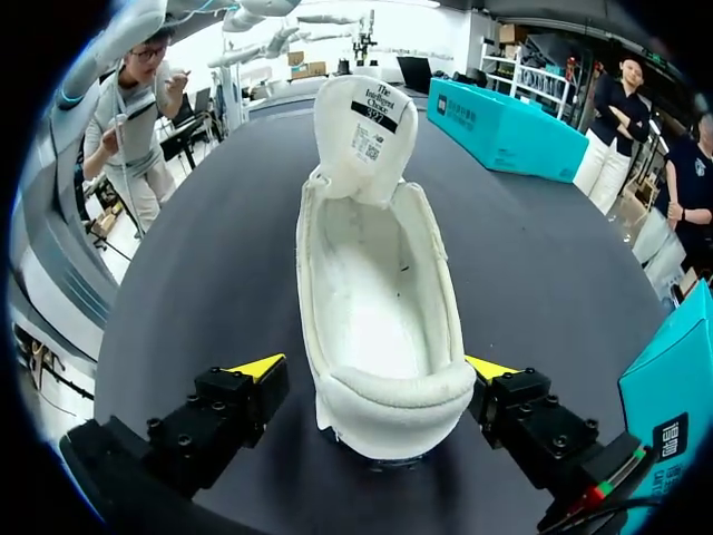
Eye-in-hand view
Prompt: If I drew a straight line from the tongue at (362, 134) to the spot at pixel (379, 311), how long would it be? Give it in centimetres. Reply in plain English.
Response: It's about 12.3 cm.

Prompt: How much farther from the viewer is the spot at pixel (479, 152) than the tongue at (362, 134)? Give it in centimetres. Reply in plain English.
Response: Just about 25.9 cm.

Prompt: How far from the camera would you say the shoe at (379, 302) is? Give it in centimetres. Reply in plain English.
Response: Roughly 17.1 cm.

